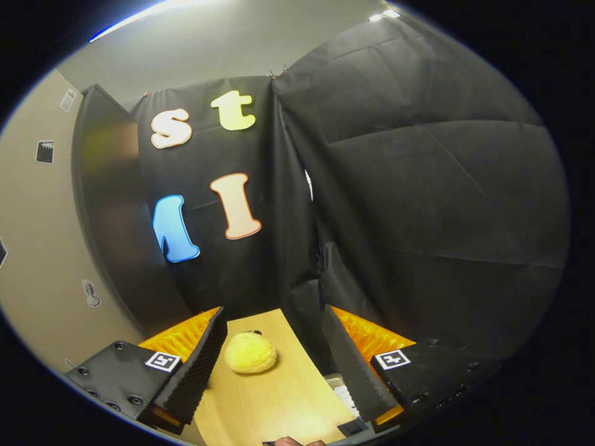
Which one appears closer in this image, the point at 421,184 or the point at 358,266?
the point at 421,184

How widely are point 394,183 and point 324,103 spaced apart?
1.220 ft

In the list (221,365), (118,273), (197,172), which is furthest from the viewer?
(197,172)

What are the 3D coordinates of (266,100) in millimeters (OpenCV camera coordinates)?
(-121, -641, 742)

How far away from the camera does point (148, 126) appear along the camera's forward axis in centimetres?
53.9

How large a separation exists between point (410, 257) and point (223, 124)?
0.865m

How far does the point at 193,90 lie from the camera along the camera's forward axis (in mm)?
614

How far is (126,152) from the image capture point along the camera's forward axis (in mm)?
304

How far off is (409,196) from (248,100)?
790 millimetres

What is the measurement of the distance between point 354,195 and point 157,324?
2.066ft

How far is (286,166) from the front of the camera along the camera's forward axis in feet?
2.525

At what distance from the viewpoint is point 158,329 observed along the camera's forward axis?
0.268m

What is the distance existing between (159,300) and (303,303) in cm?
64.5

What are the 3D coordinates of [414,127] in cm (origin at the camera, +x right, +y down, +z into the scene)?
(28.1, -25.2, 35.3)

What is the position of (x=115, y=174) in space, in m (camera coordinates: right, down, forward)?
(-0.355, -0.116, 0.256)

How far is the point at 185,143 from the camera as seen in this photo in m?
0.640

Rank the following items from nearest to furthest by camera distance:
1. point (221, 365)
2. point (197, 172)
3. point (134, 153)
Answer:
point (134, 153), point (221, 365), point (197, 172)

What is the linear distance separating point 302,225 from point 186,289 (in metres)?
0.570

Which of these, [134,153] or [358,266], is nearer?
[134,153]

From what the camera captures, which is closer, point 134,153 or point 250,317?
point 134,153

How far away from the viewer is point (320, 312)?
79.8 cm

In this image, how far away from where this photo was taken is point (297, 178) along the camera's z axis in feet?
2.467

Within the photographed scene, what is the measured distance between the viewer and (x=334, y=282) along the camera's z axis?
742mm
